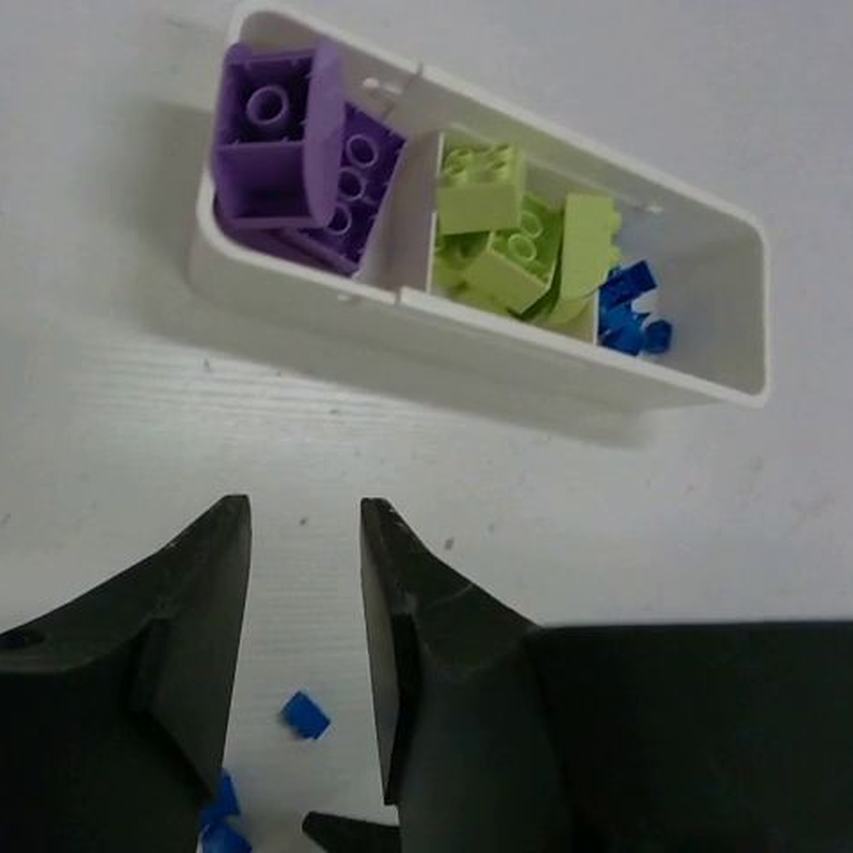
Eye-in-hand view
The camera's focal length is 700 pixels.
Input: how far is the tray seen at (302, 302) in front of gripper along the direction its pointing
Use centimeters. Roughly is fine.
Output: 12 cm forward.
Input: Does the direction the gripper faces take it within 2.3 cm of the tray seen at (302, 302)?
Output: No.
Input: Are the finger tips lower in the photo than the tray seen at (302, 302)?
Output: Yes.
